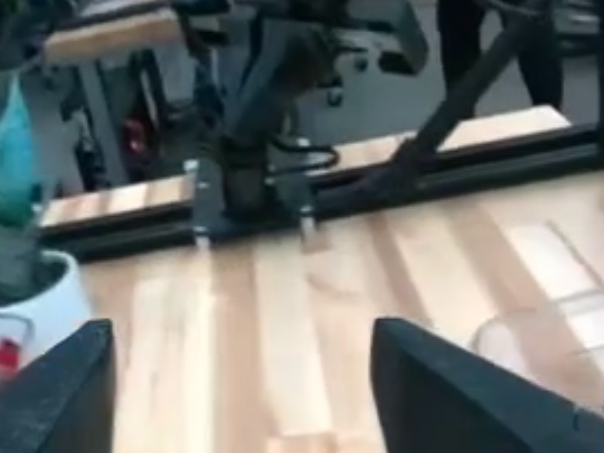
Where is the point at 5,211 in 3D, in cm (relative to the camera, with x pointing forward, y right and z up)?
(52.4, -22.6, 1.1)

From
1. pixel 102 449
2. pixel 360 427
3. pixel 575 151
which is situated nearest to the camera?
pixel 102 449

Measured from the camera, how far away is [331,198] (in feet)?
2.597

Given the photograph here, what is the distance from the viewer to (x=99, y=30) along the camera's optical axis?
6.655 ft

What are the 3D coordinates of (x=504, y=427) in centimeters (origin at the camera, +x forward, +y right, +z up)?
(7.5, 1.9, -2.0)

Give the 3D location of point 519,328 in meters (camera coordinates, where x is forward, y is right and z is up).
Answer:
(0.590, 0.162, -0.078)

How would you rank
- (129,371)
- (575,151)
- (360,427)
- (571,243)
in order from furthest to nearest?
1. (575,151)
2. (571,243)
3. (129,371)
4. (360,427)

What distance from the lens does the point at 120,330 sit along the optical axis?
0.654m

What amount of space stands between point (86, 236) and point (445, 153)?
0.417m

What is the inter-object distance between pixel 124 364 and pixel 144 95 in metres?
2.645

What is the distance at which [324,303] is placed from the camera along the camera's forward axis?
656 mm

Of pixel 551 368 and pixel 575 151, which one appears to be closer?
pixel 551 368

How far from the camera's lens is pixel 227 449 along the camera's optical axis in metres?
0.509

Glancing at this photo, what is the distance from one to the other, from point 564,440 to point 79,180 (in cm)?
298.8

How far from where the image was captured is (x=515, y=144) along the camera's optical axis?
849mm

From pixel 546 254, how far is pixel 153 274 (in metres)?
0.370

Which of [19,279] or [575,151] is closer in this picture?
[19,279]

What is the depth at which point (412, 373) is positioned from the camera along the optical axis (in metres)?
0.094

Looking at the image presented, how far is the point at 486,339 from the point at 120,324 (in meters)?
0.319

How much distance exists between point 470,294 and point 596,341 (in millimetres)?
106

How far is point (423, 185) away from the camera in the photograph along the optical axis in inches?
31.56

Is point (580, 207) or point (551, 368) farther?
point (580, 207)

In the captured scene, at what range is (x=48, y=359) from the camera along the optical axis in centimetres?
8.5
